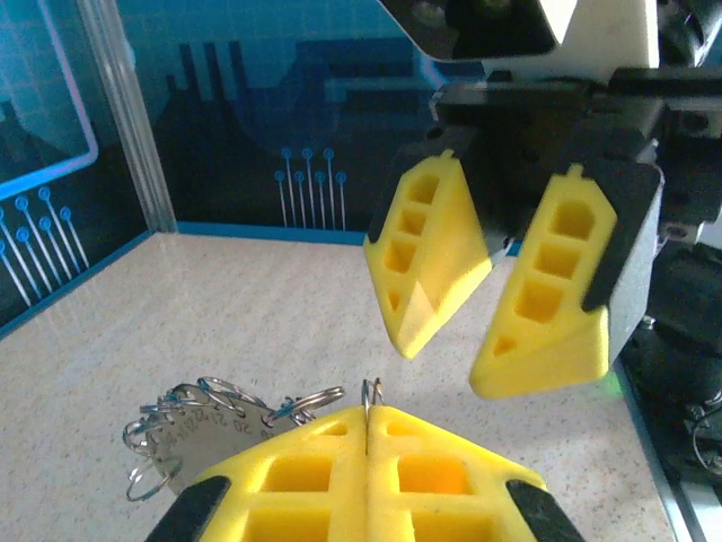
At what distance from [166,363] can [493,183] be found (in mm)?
440

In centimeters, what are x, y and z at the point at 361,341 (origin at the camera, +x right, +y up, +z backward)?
(0.1, -8.1, -50.1)

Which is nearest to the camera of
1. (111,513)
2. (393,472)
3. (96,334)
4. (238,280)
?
(393,472)

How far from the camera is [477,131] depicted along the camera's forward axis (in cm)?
14.5

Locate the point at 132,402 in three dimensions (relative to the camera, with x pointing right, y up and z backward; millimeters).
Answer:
(-228, -132, -435)

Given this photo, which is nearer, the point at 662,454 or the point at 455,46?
the point at 455,46

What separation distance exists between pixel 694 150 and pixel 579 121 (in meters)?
0.038

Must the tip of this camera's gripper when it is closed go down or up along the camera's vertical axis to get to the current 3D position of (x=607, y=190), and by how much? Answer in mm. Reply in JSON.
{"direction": "up", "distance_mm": 55}

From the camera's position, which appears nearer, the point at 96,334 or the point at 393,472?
the point at 393,472

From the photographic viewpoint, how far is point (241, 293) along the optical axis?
1.976 feet

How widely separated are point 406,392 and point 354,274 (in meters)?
0.234

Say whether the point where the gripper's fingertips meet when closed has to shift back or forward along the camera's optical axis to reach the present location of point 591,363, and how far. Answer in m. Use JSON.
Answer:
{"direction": "forward", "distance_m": 0.021}

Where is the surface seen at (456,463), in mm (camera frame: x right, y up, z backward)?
(15, -31, -70)

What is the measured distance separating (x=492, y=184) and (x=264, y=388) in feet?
1.156

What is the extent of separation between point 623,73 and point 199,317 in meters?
0.527

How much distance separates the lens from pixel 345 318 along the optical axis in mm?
539

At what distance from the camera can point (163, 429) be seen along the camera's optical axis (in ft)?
0.452

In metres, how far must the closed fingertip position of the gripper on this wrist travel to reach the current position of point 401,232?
0.071

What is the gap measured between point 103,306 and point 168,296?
8.7cm

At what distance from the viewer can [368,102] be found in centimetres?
65.6

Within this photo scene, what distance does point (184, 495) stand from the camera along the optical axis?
6.0 centimetres

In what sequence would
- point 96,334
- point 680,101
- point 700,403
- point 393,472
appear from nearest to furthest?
point 393,472 < point 680,101 < point 700,403 < point 96,334

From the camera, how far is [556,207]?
0.118 m

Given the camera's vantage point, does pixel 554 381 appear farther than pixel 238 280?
No

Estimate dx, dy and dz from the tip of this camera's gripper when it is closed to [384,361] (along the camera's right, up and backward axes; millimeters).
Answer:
(23, -63, -376)

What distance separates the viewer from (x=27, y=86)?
592mm

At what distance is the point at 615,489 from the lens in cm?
33.3
